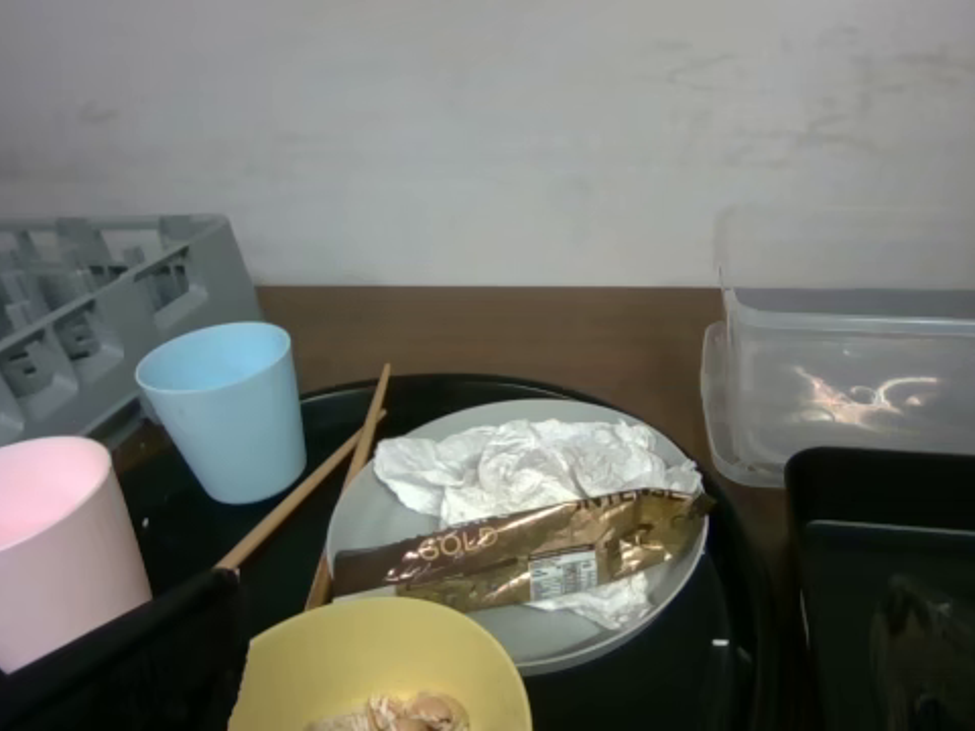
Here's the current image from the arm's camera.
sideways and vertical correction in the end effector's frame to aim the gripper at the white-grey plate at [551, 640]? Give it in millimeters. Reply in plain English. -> To line the gripper up with the white-grey plate at [551, 640] in its own frame, it should move 3 mm left and 155 mm down.
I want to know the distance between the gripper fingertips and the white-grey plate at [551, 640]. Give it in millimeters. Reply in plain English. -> The distance separating the white-grey plate at [551, 640] from the fingertips is 207 mm.
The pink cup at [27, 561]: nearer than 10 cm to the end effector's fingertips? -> No.
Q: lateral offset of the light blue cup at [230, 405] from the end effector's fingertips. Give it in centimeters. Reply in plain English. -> The off-center distance of the light blue cup at [230, 405] from the gripper centerline is 16.6 cm left.
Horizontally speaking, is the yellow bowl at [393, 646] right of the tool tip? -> No.
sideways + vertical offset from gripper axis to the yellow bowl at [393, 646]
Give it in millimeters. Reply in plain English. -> The alignment correction needed for the yellow bowl at [393, 646] in the gripper's frame is 62 mm left and 127 mm down.
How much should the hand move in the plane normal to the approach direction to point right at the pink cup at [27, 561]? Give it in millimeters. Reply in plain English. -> The sideways and vertical offset from the gripper's axis to the pink cup at [27, 561] is 191 mm left and 91 mm down.
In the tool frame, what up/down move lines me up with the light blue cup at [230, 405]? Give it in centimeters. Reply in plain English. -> For the arm to point straight at the light blue cup at [230, 405], its up/down shift in the end effector's frame is 8.6 cm down.
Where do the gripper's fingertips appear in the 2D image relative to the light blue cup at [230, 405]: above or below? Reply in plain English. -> The gripper's fingertips appear below the light blue cup at [230, 405] in the 2D image.
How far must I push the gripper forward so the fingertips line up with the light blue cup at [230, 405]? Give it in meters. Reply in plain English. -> To be level with the light blue cup at [230, 405], the gripper must still advance 0.220 m.
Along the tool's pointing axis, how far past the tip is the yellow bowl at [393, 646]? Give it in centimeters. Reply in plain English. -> The forward offset of the yellow bowl at [393, 646] from the gripper's fingertips along the gripper's pointing direction is 10.7 cm.
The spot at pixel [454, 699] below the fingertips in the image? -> Yes.
